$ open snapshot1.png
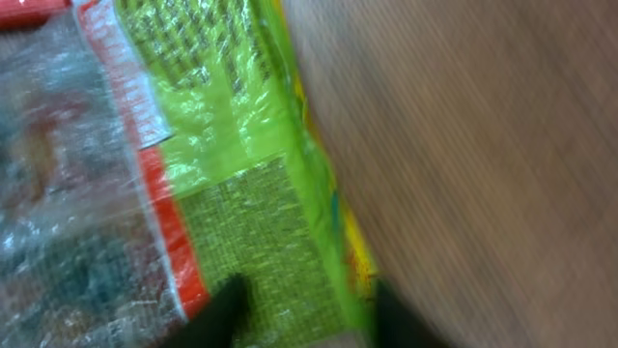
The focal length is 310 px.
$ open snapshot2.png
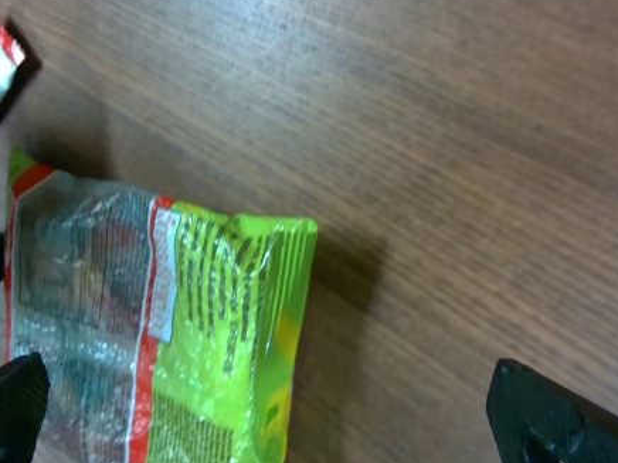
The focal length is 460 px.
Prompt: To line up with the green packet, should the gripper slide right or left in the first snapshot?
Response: left

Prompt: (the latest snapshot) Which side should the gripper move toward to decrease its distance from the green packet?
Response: left

